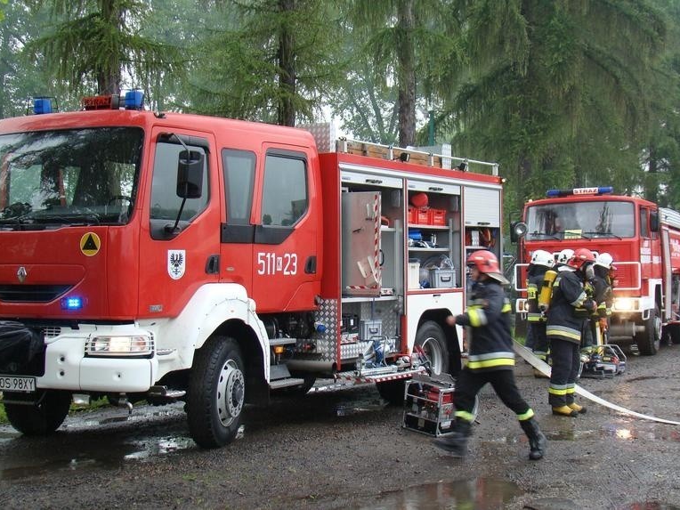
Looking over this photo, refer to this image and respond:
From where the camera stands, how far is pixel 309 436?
8125mm

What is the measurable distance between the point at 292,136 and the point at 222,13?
5925 mm

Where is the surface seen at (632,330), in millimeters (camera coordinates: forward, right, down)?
(15271, 5327, 1378)

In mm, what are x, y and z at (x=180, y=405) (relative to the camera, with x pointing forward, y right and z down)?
(10232, -1951, 1837)

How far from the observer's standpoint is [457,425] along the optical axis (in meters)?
7.07

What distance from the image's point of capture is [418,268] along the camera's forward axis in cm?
994

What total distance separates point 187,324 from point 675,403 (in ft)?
20.7

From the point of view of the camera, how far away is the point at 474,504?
5790 millimetres

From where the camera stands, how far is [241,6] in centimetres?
1301

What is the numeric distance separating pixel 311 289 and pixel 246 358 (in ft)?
3.54

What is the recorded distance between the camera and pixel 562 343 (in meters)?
9.22

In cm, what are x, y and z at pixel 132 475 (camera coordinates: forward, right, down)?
(647, -161, 171)

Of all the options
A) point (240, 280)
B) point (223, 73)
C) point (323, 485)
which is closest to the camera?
point (323, 485)

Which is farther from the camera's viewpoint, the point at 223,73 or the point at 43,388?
the point at 223,73

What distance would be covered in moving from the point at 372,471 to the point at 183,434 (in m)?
2.33

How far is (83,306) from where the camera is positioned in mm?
6564

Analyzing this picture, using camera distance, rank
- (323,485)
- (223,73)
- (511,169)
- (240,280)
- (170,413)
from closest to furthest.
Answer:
(323,485), (240,280), (170,413), (223,73), (511,169)

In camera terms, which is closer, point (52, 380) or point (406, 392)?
point (52, 380)

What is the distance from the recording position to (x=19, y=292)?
686 cm

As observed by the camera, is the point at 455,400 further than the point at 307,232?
No

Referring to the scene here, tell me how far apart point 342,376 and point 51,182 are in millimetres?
3453

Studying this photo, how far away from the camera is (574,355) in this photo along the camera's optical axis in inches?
371

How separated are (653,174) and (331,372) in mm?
20411
